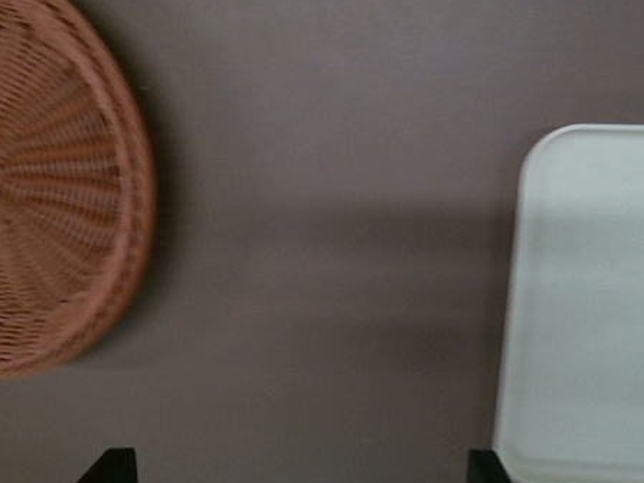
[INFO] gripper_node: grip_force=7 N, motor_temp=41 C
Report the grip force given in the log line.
7 N
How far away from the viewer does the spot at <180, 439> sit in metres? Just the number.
0.463
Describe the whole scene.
A round, orange-brown woven basket and a pale, rounded-corner tray sit on a plain grey-brown surface, each cut off by the edge of the photo. The basket is on the left and the tray is on the right, with empty surface between them. Two dark gripper tips show at the bottom edge.
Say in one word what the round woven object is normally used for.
Storage
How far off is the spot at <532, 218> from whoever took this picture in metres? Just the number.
0.372
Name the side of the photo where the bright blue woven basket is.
It's on the left, but it's orange-brown, not blue.
